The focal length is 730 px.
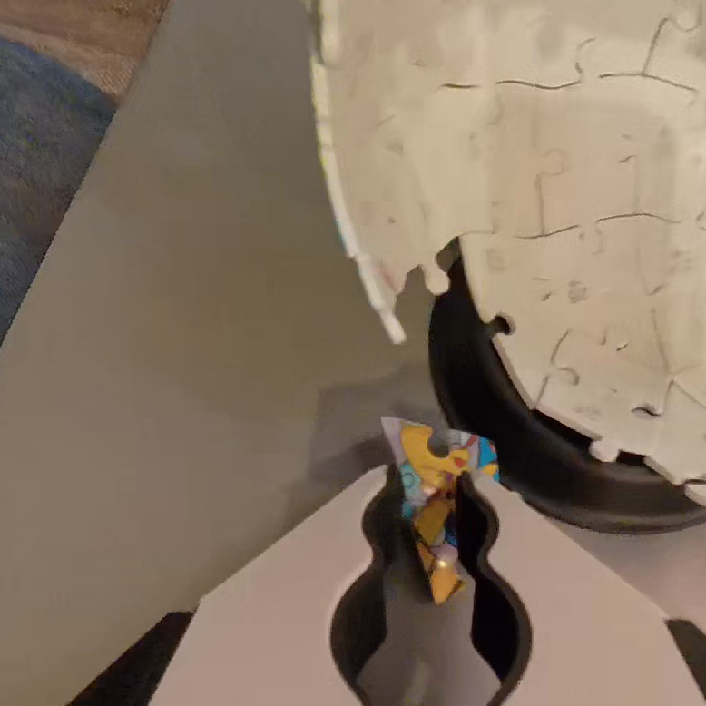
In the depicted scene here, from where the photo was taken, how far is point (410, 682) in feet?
0.451

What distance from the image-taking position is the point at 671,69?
0.499 feet

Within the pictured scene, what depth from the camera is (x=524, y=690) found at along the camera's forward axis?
7.4cm

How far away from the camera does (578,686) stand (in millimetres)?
74

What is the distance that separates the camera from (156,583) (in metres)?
0.151
